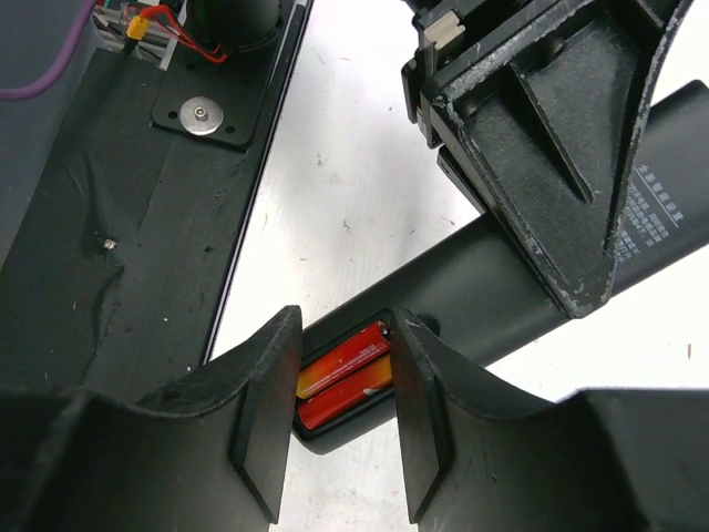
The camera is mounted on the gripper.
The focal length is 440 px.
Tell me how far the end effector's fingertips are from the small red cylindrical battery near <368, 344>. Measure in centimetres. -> 1.2 centimeters
